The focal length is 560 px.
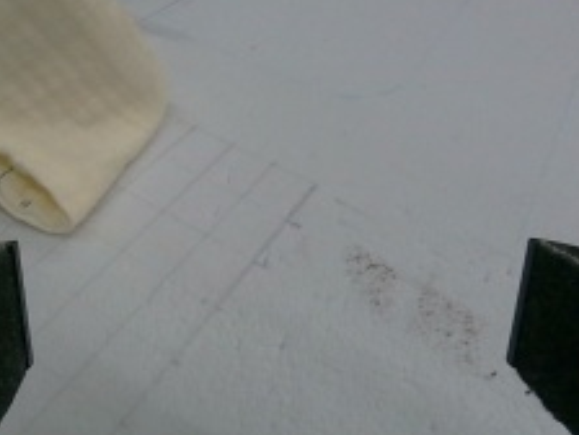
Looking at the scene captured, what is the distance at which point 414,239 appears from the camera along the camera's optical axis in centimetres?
21.6

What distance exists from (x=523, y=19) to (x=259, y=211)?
9.23 inches

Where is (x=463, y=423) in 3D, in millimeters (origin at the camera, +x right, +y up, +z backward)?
(50, -60, -168)

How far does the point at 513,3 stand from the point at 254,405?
0.314m

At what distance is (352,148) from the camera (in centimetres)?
24.8

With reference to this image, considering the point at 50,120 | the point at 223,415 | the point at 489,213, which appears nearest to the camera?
the point at 223,415

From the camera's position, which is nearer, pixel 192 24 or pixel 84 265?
pixel 84 265

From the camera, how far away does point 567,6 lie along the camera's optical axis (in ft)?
1.243

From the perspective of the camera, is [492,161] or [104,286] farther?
[492,161]

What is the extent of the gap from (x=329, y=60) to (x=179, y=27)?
0.263ft

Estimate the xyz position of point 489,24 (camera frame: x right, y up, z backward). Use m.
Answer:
(0.112, 0.110, -0.346)

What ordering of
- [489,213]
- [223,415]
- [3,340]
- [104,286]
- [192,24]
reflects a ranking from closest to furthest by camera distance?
[3,340], [223,415], [104,286], [489,213], [192,24]

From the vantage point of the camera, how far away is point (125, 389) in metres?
0.154

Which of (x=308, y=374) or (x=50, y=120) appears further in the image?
(x=50, y=120)

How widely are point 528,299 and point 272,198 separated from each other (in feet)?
0.421

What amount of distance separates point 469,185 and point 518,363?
5.84 inches

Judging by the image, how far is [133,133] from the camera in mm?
227

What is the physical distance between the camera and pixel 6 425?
140mm

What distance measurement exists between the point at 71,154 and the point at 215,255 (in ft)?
0.223

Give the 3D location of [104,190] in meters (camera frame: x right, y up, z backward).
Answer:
(-0.070, 0.010, -0.206)

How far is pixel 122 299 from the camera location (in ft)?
0.575

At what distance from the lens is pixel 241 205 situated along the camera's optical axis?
213 millimetres

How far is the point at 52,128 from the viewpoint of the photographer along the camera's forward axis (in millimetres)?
202
